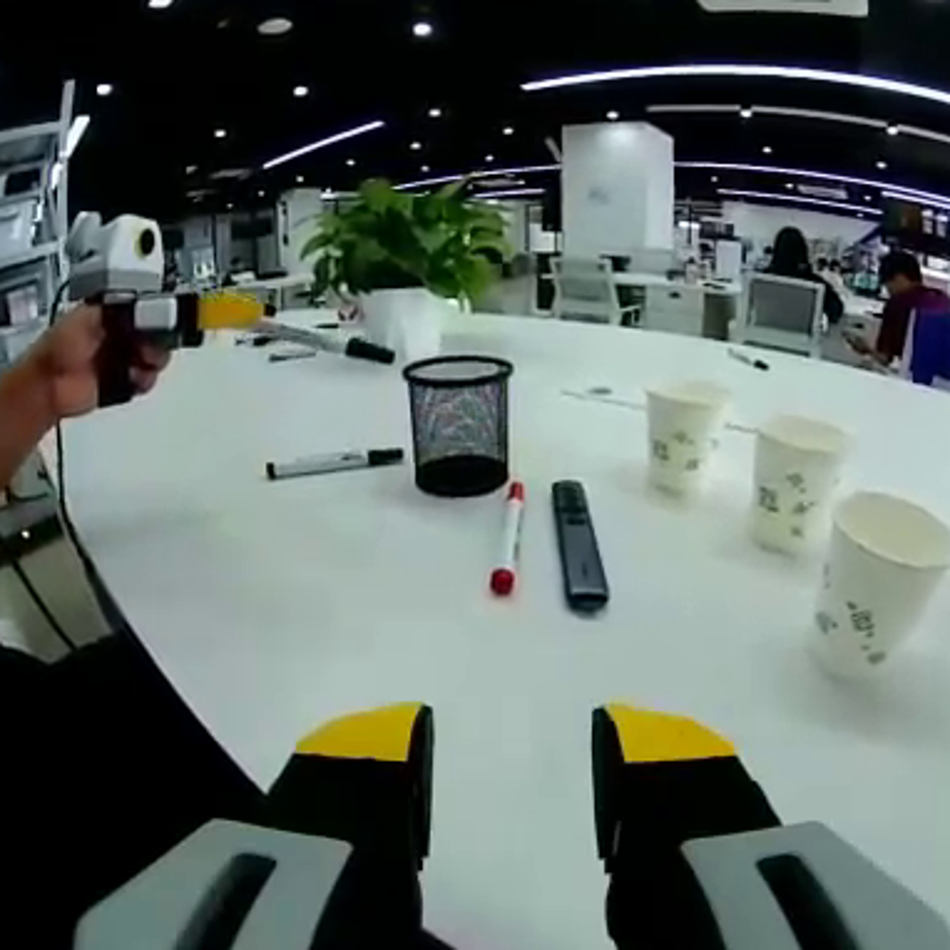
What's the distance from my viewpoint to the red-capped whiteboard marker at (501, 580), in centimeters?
30.2 centimeters
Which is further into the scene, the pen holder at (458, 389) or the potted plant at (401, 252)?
The potted plant
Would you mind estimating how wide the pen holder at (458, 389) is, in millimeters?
73 millimeters
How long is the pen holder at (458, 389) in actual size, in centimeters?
12.2 centimeters
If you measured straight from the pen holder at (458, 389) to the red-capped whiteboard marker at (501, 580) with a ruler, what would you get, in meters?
0.153 meters
